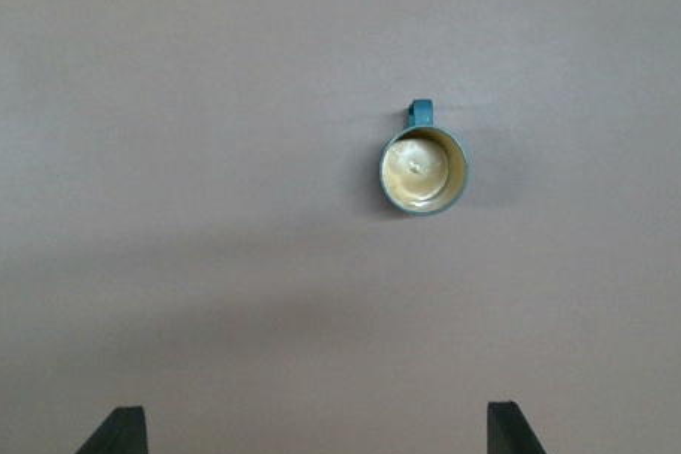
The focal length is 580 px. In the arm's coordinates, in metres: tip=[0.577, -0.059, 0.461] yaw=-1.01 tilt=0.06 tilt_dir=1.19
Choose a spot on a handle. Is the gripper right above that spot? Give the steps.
Handle: at (420, 109)
Where the gripper would land: (360, 227)
Offset right in the picture ≈ 0.063 m
Offset up in the picture ≈ 0.122 m
Picture right, in the arm's axes = (cos(yaw), sin(yaw)) = (cos(-1.01), sin(-1.01)) = (0.532, -0.847)
Picture up, in the arm's axes = (-sin(yaw), cos(yaw)) = (0.847, 0.532)
Move = offset right × picture right + offset up × picture up = 0.063 × (0.532, -0.847) + 0.122 × (0.847, 0.532) = (0.137, 0.012) m
Goal = tip + move = (0.577, -0.059) + (0.137, 0.012) = (0.714, -0.047) m
Length of the move = √(0.137² + 0.012²) = 0.138 m
Lined up (within 0.02 m)? 0.138 ≥ 0.02, so no
